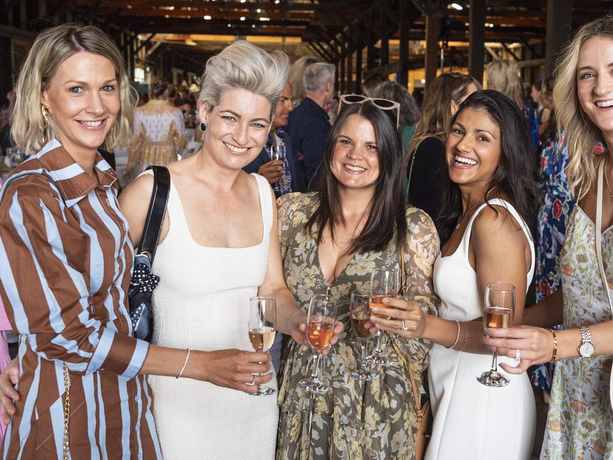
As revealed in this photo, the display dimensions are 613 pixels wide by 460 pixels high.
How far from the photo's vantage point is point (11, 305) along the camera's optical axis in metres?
1.53

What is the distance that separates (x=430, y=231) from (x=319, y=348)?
64cm

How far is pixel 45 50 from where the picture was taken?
1737 millimetres

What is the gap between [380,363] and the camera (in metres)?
2.01

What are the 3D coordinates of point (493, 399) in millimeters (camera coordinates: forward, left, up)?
(2028, -568, -516)

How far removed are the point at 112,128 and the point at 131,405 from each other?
778 mm

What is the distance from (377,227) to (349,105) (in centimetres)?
44

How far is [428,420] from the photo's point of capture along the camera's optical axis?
7.21 ft

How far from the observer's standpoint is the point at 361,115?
2304 mm

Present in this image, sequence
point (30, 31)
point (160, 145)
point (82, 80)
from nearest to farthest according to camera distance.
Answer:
point (82, 80) → point (160, 145) → point (30, 31)

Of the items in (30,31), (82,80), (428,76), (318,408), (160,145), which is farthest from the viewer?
(30,31)

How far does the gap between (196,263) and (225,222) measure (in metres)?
0.17

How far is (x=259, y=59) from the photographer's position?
76.2 inches

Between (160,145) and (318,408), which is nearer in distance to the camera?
(318,408)

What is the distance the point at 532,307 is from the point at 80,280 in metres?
1.52

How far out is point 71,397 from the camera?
166 centimetres

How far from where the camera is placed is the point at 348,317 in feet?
6.96

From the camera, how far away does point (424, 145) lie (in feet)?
12.8

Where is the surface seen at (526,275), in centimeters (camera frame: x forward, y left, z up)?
(207, -68, -14)

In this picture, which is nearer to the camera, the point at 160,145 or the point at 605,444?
the point at 605,444

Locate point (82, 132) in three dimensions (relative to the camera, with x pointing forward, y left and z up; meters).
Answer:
(1.76, 0.57, 0.25)

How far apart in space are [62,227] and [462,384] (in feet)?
4.11

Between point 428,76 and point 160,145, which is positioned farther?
point 428,76
